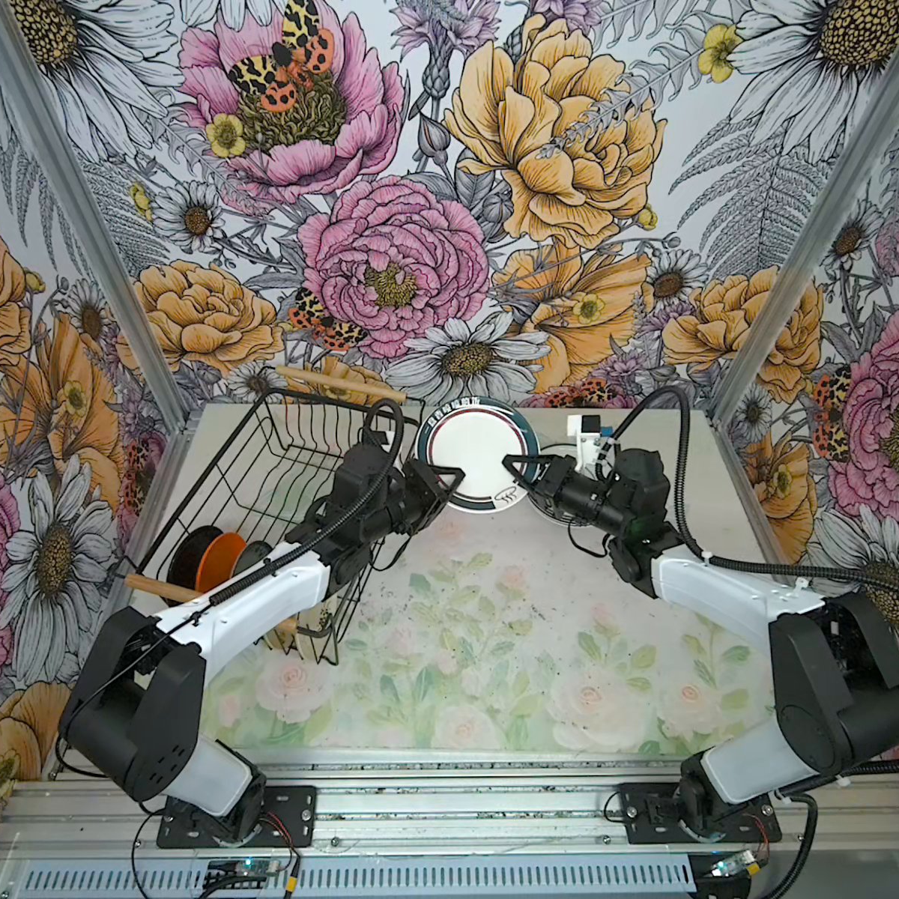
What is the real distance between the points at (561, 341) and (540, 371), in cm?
8.6
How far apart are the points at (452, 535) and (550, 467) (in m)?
0.315
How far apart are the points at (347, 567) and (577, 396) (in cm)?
80.0
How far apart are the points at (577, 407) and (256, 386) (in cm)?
71.1
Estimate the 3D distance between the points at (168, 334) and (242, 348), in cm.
14.1
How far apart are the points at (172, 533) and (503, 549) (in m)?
0.558
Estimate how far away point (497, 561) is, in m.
1.009
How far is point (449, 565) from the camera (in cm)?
100.2
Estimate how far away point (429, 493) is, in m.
0.723
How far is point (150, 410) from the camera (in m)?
1.175
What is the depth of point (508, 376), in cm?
120.8
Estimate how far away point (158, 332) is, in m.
1.113
